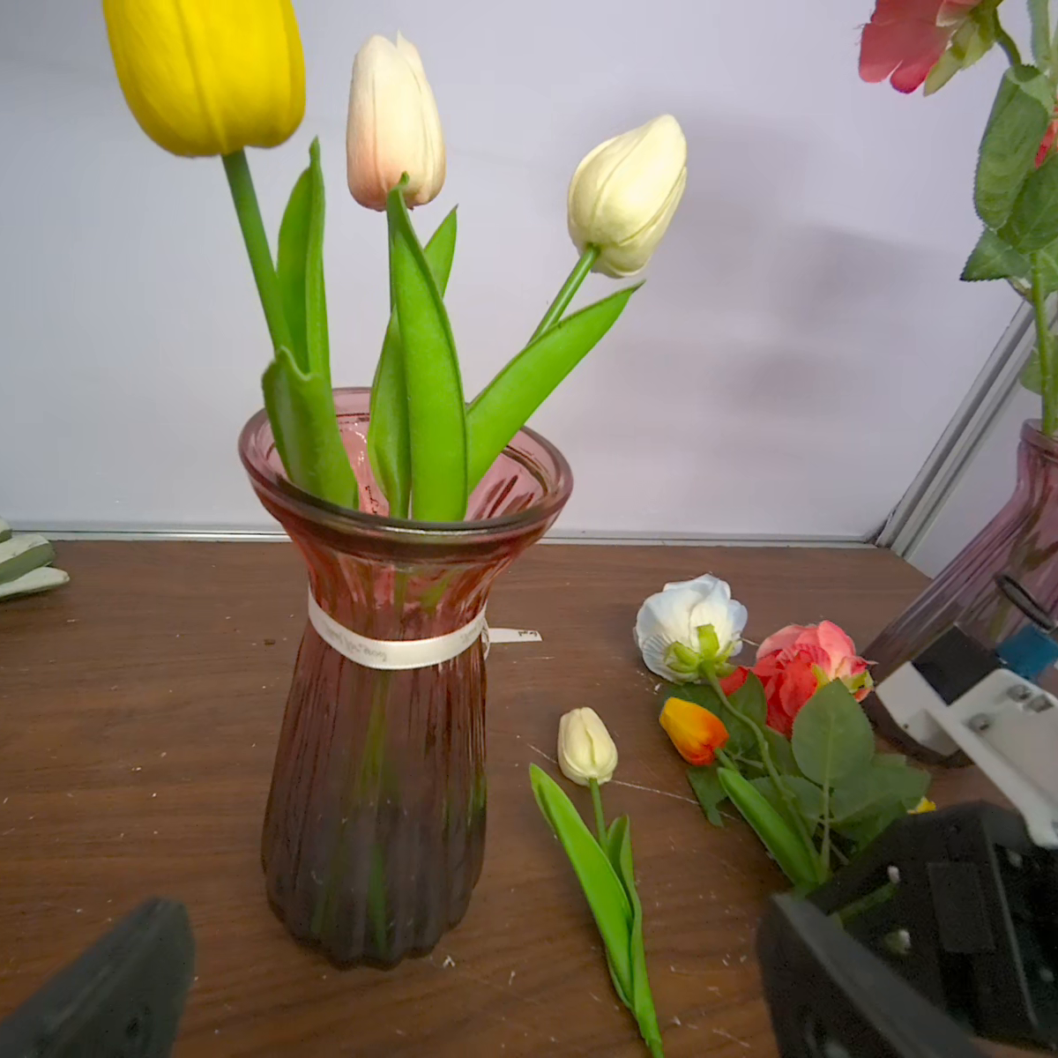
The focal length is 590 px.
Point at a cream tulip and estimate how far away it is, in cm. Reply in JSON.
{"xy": [628, 182], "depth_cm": 18.7}
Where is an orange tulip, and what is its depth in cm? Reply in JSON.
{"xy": [692, 725], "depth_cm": 38.8}
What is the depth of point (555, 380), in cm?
19.3
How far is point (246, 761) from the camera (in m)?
0.340
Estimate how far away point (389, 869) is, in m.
0.227
